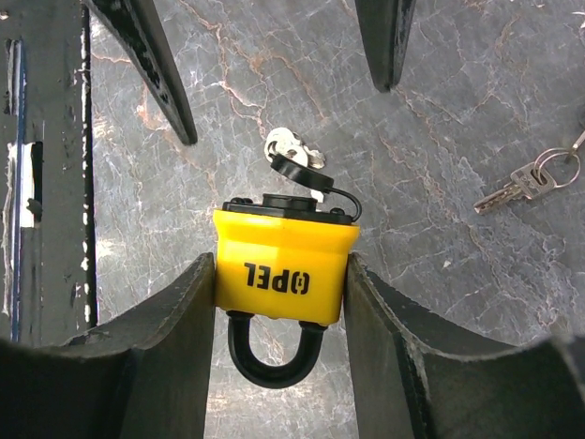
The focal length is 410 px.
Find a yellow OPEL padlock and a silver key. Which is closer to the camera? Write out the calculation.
Yellow OPEL padlock: pixel (286, 241), depth ≈ 12.9 cm
Silver key: pixel (532, 183), depth ≈ 21.3 cm
Comparison: 12.9 < 21.3
Closer to the camera: yellow OPEL padlock
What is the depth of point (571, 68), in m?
0.224
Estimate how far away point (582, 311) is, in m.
0.198
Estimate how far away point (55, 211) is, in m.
0.298
